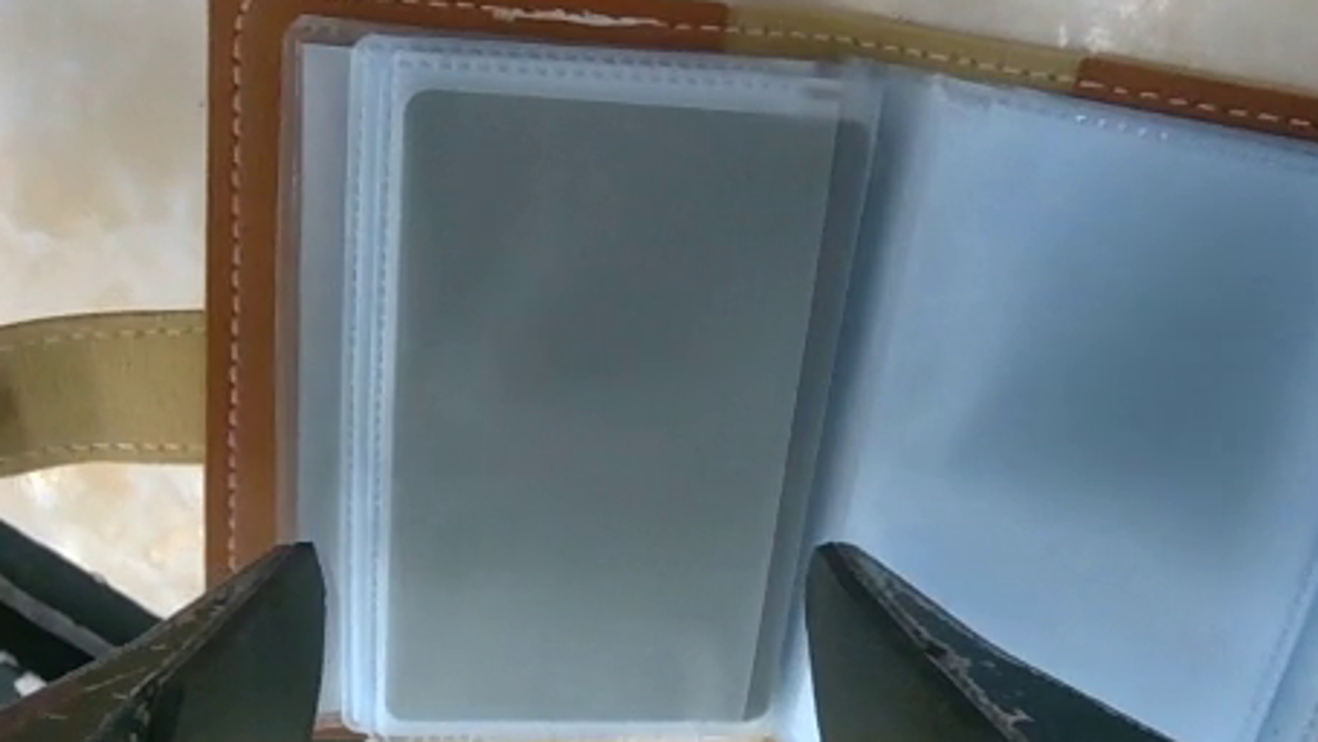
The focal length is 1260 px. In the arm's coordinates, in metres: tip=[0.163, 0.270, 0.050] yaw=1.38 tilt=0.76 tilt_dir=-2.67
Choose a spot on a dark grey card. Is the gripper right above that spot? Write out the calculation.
Dark grey card: pixel (609, 224)
Where the gripper would land: (611, 534)
Offset right in the picture ≈ 0.001 m
Offset up in the picture ≈ 0.040 m
Picture right, in the arm's axes = (cos(yaw), sin(yaw)) = (cos(1.38), sin(1.38)) = (0.190, 0.982)
Picture up, in the arm's axes = (-sin(yaw), cos(yaw)) = (-0.982, 0.190)
Move = offset right × picture right + offset up × picture up = 0.001 × (0.190, 0.982) + 0.040 × (-0.982, 0.190) = (-0.039, 0.009) m
New position = tip + move = (0.163, 0.270) + (-0.039, 0.009) = (0.124, 0.279) m
Distance to move = √((-0.039)² + 0.009²) = 0.040 m
Lined up (within 0.02 m)? 0.040 ≥ 0.02, so no
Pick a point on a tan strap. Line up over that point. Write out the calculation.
Tan strap: pixel (70, 386)
Where the gripper would land: (611, 534)
Offset right in the picture ≈ -0.050 m
Offset up in the picture ≈ 0.022 m
Picture right, in the arm's axes = (cos(yaw), sin(yaw)) = (cos(1.38), sin(1.38)) = (0.190, 0.982)
Picture up, in the arm's axes = (-sin(yaw), cos(yaw)) = (-0.982, 0.190)
Move = offset right × picture right + offset up × picture up = -0.050 × (0.190, 0.982) + 0.022 × (-0.982, 0.190) = (-0.031, -0.045) m
New position = tip + move = (0.163, 0.270) + (-0.031, -0.045) = (0.132, 0.225) m
Distance to move = √((-0.031)² + (-0.045)²) = 0.055 m
Lined up to begin with (within 0.02 m)? 0.055 ≥ 0.02, so no
